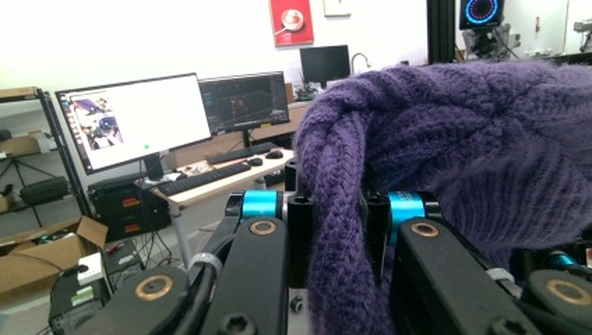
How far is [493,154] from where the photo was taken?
10.6cm

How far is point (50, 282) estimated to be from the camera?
6.318 feet

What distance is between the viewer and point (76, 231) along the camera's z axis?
203.8 centimetres

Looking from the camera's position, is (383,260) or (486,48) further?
(486,48)

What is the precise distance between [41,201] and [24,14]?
136.7 cm

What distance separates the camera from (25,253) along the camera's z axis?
71.76 inches

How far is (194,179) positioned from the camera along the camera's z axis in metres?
1.454

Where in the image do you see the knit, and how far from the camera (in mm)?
[342,231], 79 mm

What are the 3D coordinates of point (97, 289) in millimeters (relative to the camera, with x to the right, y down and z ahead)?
(-806, 496, 1216)

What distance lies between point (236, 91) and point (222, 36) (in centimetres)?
137.5

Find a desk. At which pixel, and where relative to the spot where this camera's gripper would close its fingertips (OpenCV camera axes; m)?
[211,184], offset (-0.401, 0.075, 1.288)

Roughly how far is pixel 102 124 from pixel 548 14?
671.9 centimetres

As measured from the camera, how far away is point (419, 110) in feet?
0.320

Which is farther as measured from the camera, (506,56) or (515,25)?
(515,25)

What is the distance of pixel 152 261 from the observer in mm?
2059

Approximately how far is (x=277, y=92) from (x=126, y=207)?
157.9cm

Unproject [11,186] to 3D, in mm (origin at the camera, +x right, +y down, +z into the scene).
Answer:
(-2226, 151, 2355)

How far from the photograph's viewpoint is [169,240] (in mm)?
2360

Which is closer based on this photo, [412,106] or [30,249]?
[412,106]
